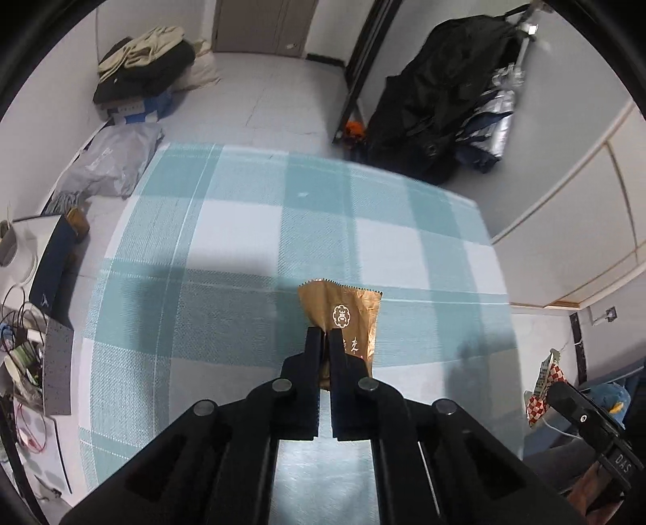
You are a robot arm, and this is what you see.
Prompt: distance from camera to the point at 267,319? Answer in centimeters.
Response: Around 17.6 cm.

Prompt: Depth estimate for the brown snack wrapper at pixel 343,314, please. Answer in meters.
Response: 0.130 m.

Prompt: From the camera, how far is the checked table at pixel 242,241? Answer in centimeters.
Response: 19.6 cm, roughly.

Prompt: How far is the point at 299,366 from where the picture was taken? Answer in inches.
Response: Roughly 3.3 in from the viewpoint.

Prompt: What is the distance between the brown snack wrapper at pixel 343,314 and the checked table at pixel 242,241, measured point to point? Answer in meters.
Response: ~0.112 m

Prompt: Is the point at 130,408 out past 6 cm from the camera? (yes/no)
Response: yes

